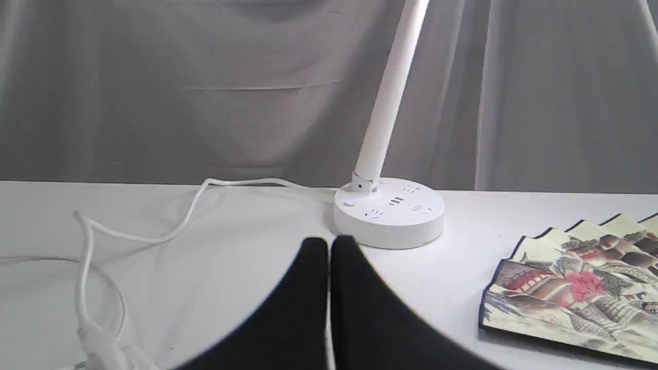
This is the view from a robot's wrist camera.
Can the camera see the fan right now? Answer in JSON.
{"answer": true}
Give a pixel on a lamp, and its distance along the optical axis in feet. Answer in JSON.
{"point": [388, 213], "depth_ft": 1.9}
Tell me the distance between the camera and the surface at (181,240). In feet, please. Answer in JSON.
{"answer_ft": 1.9}
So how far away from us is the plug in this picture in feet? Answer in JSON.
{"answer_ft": 1.1}
